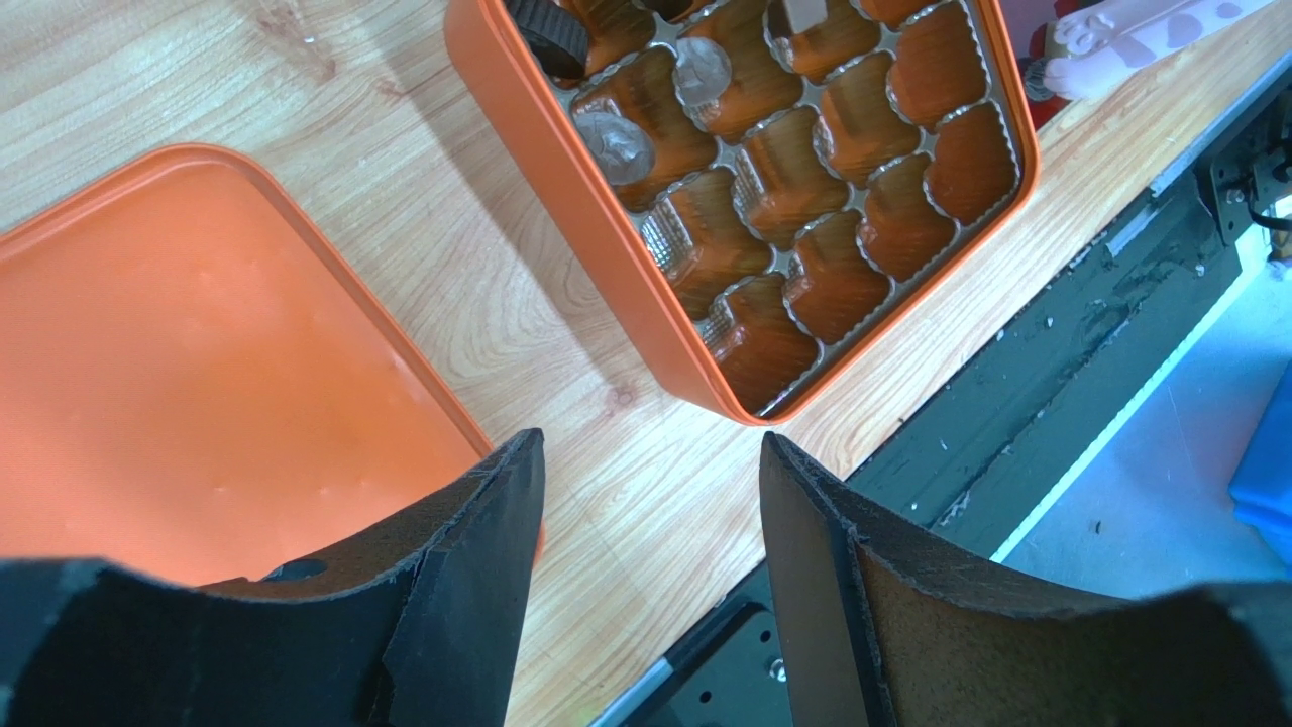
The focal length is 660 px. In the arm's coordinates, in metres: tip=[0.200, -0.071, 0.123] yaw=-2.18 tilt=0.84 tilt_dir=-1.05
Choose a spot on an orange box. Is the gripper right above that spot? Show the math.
Orange box: pixel (828, 233)
Spot straight below the gripper: (524, 380)
Gap right in the picture ≈ 0.118 m
Gap up in the picture ≈ 0.058 m
Picture right, in the arm's axes = (cos(yaw), sin(yaw)) = (cos(-2.18), sin(-2.18)) = (-0.572, -0.820)
Picture up, in the arm's axes = (-sin(yaw), cos(yaw)) = (0.820, -0.572)
Move = gap right * picture right + gap up * picture up = 0.118 * (-0.572, -0.820) + 0.058 * (0.820, -0.572) = (-0.020, -0.130) m
Target = tip + move = (0.200, -0.071) + (-0.020, -0.130) = (0.180, -0.201) m
Distance to move = sqrt((-0.020)^2 + (-0.130)^2) = 0.132 m
Lined up (within 0.02 m)? 0.132 >= 0.02, so no
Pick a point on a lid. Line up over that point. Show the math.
Lid: pixel (230, 415)
Spot straight below the gripper: (524, 380)
Gap right in the picture ≈ -0.099 m
Gap up in the picture ≈ -0.005 m
Picture right, in the arm's axes = (cos(yaw), sin(yaw)) = (cos(-2.18), sin(-2.18)) = (-0.572, -0.820)
Picture up, in the arm's axes = (-sin(yaw), cos(yaw)) = (0.820, -0.572)
Move = gap right * picture right + gap up * picture up = -0.099 * (-0.572, -0.820) + (-0.005) * (0.820, -0.572) = (0.053, 0.084) m
Target = tip + move = (0.200, -0.071) + (0.053, 0.084) = (0.253, 0.013) m
Distance to move = sqrt(0.053^2 + 0.084^2) = 0.099 m
Already lined up (within 0.02 m)? 0.099 >= 0.02, so no
